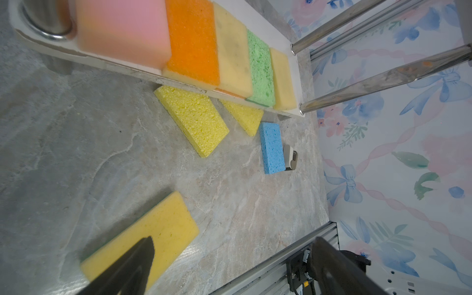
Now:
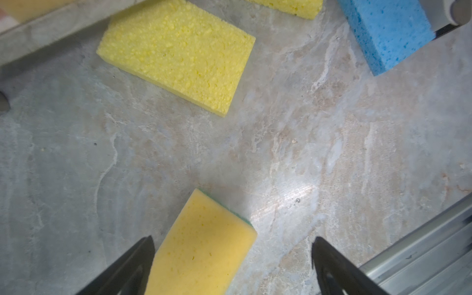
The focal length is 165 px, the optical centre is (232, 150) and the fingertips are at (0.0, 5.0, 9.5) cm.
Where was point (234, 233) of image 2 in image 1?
[188, 226]
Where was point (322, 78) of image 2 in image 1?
[247, 163]
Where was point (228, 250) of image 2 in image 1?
[181, 236]
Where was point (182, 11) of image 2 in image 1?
[205, 100]
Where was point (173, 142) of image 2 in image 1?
[170, 157]
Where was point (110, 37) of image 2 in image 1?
[168, 87]
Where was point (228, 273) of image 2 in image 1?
[176, 252]
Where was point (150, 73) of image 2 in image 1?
[179, 116]
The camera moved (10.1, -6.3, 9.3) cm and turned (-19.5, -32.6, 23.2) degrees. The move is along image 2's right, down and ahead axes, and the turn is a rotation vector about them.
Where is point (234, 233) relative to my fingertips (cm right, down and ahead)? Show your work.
Same point in image 1: (188, 226)
Lens distortion: small
With the camera's turn undone = (188, 226) rotated by (19.5, 32.6, -23.2) degrees = (304, 159)
Disparity in y = 159 - 233 = -74 px
Pixels from centre = 159 - 150 = 9 px
Depth = (focal length * move down - pixels from centre * move ahead) / disparity = (165 * (-6.3) - 9 * 9.3) / (-74) = (-1039.5 - 83.7) / (-74) = -1123.2 / (-74) = 15.2 cm
Right of the camera ≈ 0.2 cm
Down from the camera ≈ 7.1 cm
From the fingertips = (right, down, depth) - fingertips = (0.2, 7.1, 15.2) - (0.0, 5.0, 9.5) = (0.2, 2.1, 5.7) cm
Between the fingers? no
